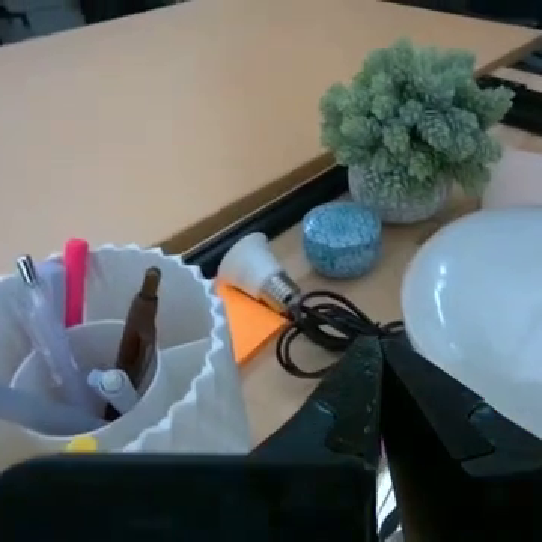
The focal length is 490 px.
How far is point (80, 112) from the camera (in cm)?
64.9
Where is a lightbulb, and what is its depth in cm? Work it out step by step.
Location: (250, 270)
Edges: (229, 248), (298, 290)
Apparent size = √((298 - 229)² + (290 - 248)²) = 81 px
Actual size ≈ 5.8 cm
Depth = focal length · actual size / apparent size = 490 · 5.8 / 81 = 35.1 cm
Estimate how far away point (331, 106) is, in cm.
37.9
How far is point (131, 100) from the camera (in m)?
0.676
